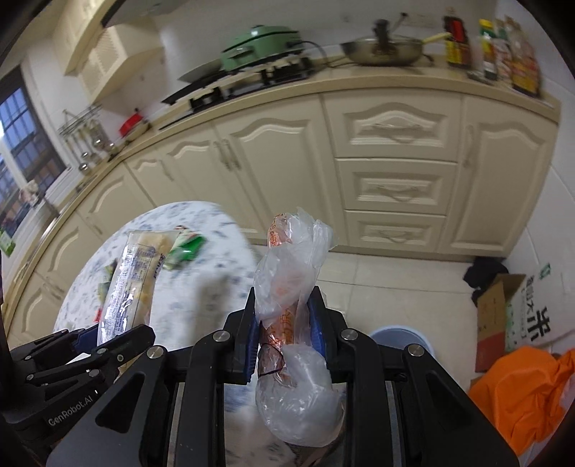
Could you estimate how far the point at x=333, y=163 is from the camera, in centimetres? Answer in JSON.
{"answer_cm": 67.6}
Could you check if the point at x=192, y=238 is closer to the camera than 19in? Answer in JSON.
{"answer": true}
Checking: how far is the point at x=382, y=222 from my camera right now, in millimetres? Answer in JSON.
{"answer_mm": 790}
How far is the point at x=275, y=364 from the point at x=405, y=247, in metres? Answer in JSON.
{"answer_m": 0.920}
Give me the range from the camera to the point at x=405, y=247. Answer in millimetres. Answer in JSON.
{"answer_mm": 839}
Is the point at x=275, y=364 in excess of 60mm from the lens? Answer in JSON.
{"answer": true}
